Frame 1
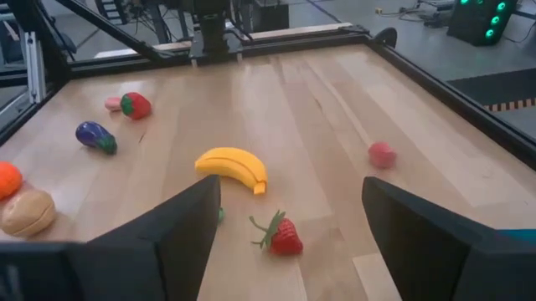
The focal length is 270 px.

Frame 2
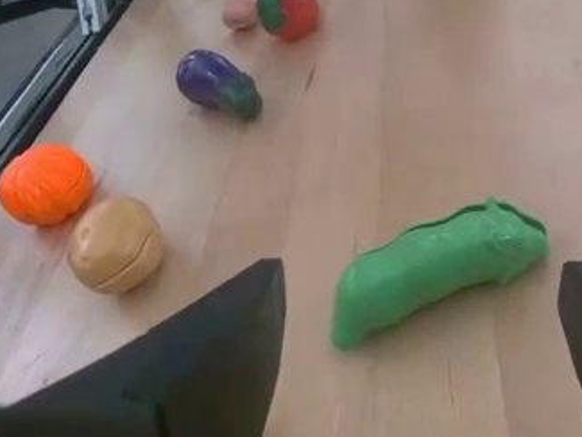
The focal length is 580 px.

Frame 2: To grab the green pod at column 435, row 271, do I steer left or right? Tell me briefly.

For the green pod at column 435, row 271, it's right.

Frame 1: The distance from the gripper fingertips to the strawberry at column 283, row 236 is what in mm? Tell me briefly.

Something like 149 millimeters.

